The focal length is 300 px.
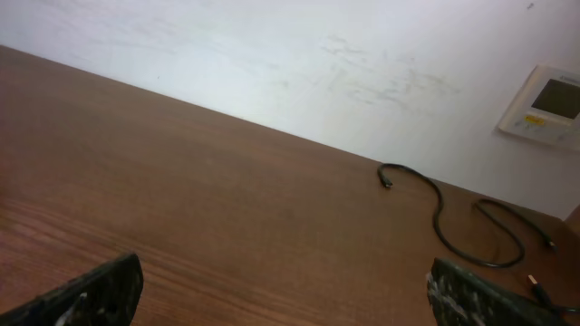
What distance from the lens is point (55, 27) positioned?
0.61 metres

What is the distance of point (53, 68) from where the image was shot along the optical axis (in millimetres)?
610

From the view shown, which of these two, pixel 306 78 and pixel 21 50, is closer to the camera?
pixel 306 78

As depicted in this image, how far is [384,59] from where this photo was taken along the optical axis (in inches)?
21.35

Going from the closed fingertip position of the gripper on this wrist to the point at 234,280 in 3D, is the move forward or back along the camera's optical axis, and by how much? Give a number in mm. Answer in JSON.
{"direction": "forward", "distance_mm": 193}

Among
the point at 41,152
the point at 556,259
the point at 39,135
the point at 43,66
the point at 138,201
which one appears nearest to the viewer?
the point at 138,201

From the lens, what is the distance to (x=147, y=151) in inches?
17.29

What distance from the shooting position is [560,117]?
530 millimetres

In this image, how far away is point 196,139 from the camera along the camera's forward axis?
0.51 meters

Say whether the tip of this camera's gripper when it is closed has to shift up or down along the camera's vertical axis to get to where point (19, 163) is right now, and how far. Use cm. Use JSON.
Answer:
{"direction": "up", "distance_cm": 3.3}

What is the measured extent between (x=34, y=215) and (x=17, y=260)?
56 millimetres

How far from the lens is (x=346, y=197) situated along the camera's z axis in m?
0.47

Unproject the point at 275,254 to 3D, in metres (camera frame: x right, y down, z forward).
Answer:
(-0.013, 0.104, 0.332)

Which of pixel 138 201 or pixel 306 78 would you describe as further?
pixel 306 78

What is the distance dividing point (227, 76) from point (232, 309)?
1.529 feet

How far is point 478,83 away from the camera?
0.54 m

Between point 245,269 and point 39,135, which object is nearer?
point 245,269

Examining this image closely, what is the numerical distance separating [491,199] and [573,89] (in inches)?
9.53

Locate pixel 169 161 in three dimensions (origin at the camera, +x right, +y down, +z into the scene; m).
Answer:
(-0.175, 0.000, 0.433)

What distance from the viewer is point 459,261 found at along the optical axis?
40.7 centimetres

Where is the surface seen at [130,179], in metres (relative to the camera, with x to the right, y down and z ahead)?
(-0.201, 0.023, 0.375)

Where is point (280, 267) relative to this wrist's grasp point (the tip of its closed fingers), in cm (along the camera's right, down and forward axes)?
(-0.7, 7.9, 22.2)

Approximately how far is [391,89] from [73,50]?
67.3 centimetres

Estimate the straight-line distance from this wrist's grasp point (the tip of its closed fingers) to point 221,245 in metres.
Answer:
0.24

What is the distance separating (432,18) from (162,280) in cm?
55.8

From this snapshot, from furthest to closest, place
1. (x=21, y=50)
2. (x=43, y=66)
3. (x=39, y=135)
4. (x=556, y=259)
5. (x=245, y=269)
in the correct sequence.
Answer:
(x=21, y=50)
(x=43, y=66)
(x=556, y=259)
(x=39, y=135)
(x=245, y=269)

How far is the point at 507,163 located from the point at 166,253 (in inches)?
25.55
